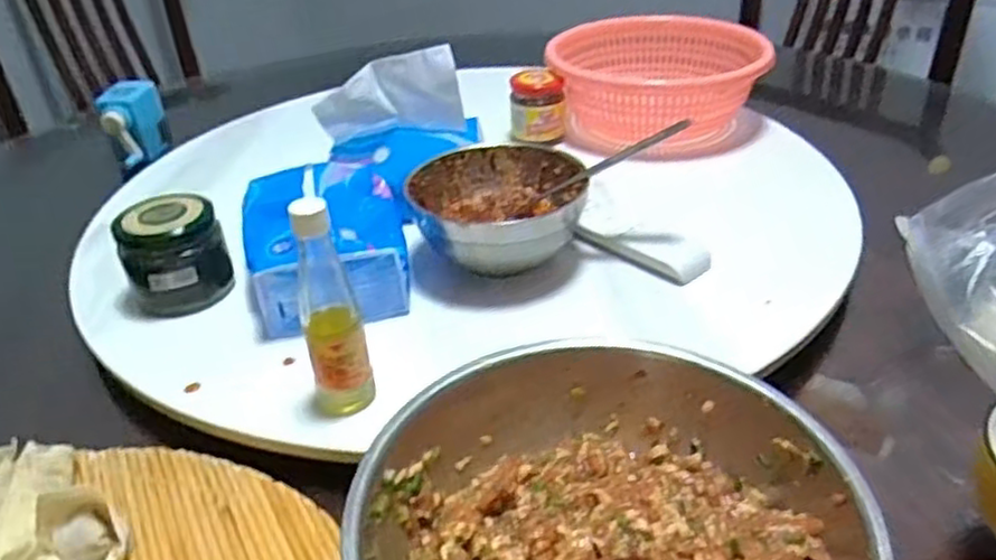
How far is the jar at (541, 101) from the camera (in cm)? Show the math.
Edges: (537, 67), (537, 144)
Real span: about 7.8 cm
Apparent span = 144 - 67 = 77 px
Focal length: about 770 px
Depth = focal length * real span / apparent span = 770 * 7.8 / 77 = 78.0 cm
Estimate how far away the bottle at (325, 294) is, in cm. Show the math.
Edges: (309, 195), (349, 415)
Real span: about 13.0 cm
Apparent span = sqrt((349 - 309)^2 + (415 - 195)^2) = 224 px
Depth = focal length * real span / apparent span = 770 * 13.0 / 224 = 44.7 cm
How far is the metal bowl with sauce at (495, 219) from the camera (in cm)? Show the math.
Edges: (404, 196), (587, 196)
Real span: about 14.5 cm
Apparent span = 587 - 404 = 183 px
Depth = focal length * real span / apparent span = 770 * 14.5 / 183 = 61.0 cm
